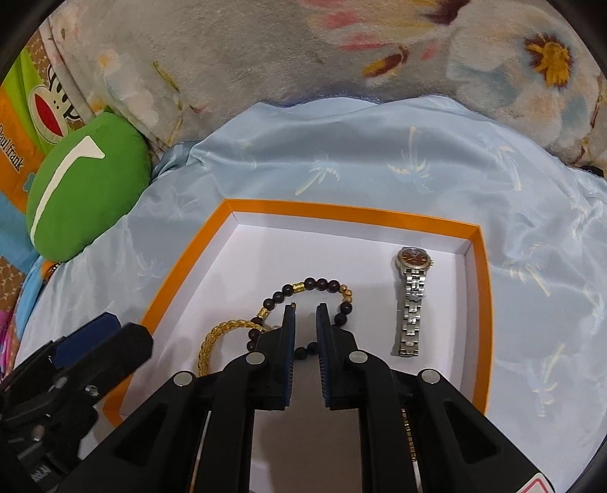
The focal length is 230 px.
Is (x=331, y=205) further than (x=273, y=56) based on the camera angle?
No

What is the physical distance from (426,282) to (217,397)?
5.41 inches

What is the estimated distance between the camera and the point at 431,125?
0.487 ft

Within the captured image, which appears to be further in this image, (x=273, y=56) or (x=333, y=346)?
(x=273, y=56)

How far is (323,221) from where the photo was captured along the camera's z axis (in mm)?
176

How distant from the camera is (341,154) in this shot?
0.197 metres

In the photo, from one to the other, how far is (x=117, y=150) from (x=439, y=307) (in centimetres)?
50.8

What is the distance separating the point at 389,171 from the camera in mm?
179

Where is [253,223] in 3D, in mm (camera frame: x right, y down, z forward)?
(-46, -28, 206)

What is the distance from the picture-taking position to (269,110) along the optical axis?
9.31 inches

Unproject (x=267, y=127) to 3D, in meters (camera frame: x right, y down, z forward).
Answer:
(-0.041, -0.136, 0.223)

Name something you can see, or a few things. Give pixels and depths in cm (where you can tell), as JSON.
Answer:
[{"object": "grey floral blanket", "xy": [266, 49]}, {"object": "orange-rimmed box", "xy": [353, 211], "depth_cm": 15.9}, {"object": "silver watch", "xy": [411, 295], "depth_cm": 13.2}, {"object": "gold chain bangle", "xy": [217, 333]}, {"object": "dark bead bracelet", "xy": [314, 284]}, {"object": "green cushion", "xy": [85, 197]}]

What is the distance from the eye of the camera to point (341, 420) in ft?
0.336

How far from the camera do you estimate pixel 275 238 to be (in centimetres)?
19.4

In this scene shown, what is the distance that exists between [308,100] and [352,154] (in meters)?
0.112

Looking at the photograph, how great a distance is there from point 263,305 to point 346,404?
98 mm

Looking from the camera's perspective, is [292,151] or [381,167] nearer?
[381,167]

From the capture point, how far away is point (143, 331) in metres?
0.081
